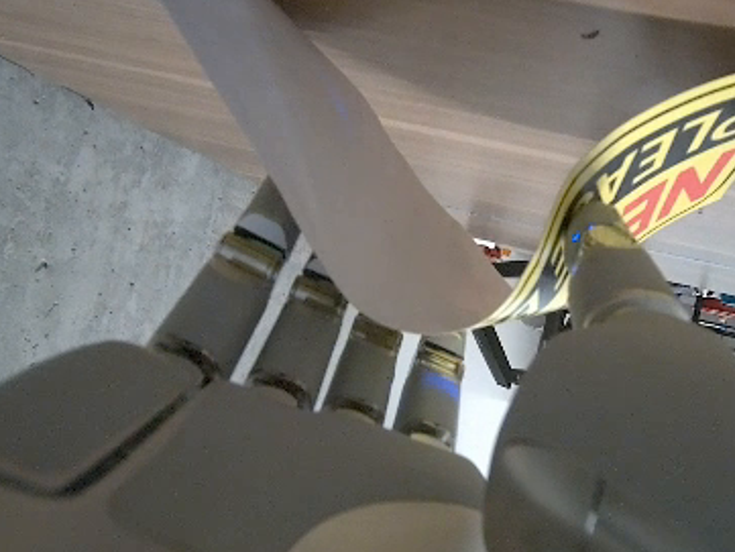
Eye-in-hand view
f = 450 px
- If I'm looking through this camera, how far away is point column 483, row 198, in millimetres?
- Depth: 421 mm.
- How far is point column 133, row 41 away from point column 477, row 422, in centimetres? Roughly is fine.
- I get 238 cm.
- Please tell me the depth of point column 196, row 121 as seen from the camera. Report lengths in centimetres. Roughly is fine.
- The camera is 42 cm from point column 196, row 121.
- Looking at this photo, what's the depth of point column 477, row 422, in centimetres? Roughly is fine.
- Estimated at 236 cm.
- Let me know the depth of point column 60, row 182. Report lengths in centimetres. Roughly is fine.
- Its depth is about 44 cm.
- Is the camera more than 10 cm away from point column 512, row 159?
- Yes
